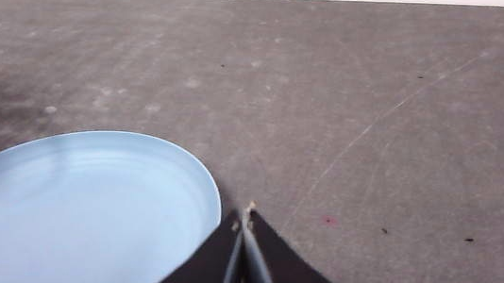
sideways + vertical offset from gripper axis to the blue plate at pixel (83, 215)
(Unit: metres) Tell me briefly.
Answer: You'd move 0.112 m to the left and 0.087 m down.
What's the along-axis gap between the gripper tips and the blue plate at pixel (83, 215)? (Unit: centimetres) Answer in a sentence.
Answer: The forward distance from the fingertips along the gripper's axis to the blue plate at pixel (83, 215) is 14.5 cm.
